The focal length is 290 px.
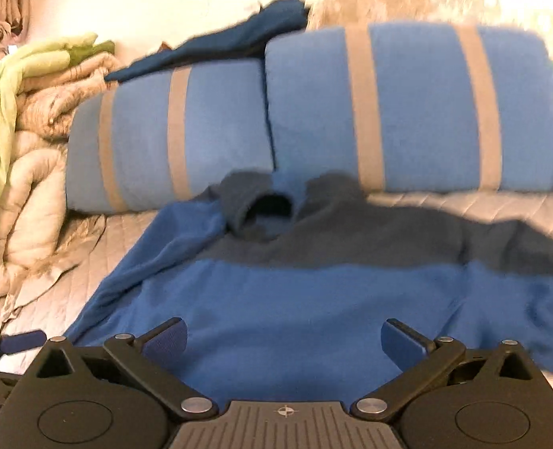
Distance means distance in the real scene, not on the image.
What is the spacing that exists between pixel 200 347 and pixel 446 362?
9.73 inches

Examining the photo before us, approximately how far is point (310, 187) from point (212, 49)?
14.27 inches

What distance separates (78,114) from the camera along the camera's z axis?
63.9 cm

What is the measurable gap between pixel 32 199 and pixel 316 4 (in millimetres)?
799

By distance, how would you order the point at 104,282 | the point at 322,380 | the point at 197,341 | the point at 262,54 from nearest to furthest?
the point at 322,380 < the point at 197,341 < the point at 104,282 < the point at 262,54

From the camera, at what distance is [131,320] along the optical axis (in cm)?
31.9

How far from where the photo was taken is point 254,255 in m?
0.39

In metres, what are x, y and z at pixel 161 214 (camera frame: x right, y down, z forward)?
(-0.180, -0.018, 0.448)

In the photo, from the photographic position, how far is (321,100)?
476 millimetres

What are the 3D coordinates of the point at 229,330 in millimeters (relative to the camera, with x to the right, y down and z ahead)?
(-47, 104, 283)

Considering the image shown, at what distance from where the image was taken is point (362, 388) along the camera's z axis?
203 mm

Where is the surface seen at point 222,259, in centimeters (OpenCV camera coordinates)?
(-7.2, 4.6, 39.7)

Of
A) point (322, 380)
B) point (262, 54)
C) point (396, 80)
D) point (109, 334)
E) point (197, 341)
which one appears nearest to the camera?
point (322, 380)

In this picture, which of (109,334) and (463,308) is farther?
(109,334)

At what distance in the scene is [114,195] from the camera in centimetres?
64.0

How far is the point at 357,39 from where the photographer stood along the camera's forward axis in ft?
1.44

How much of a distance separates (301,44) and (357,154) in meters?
0.23

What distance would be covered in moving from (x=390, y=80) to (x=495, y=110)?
0.18 meters

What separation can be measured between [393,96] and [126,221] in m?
0.62

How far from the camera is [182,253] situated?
0.41 metres

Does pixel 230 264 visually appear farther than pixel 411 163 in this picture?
No

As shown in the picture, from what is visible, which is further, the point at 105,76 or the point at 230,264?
the point at 105,76

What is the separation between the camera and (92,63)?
2.412 ft
